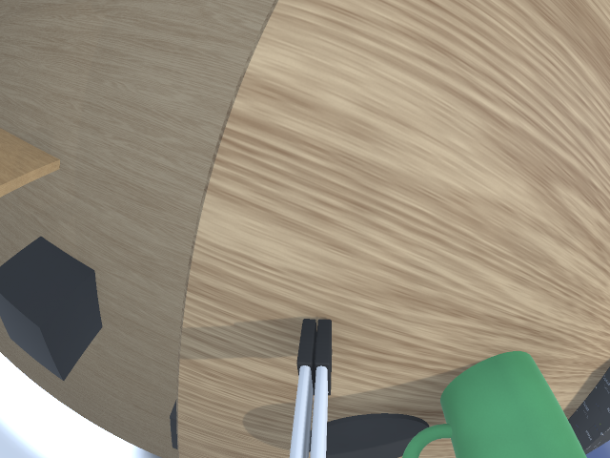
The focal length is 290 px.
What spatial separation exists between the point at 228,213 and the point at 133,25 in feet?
4.283

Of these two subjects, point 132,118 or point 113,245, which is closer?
point 132,118

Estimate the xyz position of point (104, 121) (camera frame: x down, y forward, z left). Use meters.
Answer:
(-0.470, 1.032, 0.915)

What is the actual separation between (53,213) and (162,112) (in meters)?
1.018

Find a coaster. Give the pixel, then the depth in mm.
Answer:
(371, 435), 177 mm

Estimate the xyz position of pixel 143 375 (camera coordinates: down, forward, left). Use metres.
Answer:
(1.103, 1.809, 1.275)

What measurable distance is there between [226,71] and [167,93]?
26.3 centimetres

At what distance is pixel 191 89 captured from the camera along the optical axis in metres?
0.961

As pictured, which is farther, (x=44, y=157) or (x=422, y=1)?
(x=44, y=157)

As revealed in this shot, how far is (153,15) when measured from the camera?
833 millimetres

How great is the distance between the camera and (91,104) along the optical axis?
1000mm

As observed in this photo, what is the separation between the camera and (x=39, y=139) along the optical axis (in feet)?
3.559

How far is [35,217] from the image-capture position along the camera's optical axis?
1.299m

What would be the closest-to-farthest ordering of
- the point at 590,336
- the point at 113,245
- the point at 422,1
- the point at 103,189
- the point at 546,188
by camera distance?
the point at 422,1
the point at 546,188
the point at 590,336
the point at 103,189
the point at 113,245

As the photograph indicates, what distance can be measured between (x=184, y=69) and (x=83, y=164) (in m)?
0.722

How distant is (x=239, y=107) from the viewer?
9.4cm

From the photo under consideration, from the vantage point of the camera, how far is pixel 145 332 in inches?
61.56

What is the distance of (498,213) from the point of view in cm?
10.1
